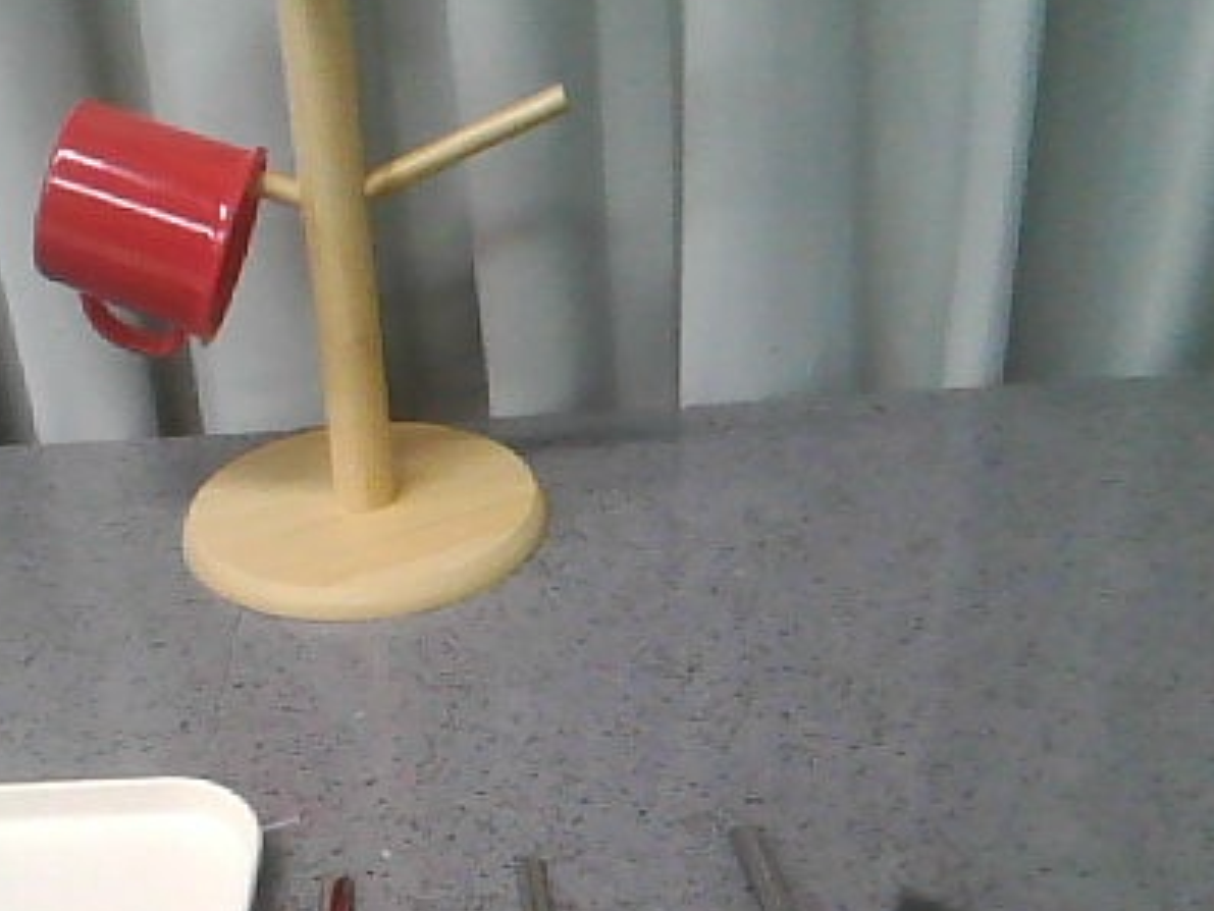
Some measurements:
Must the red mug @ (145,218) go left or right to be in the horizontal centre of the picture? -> right
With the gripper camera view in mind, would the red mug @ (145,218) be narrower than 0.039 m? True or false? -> False
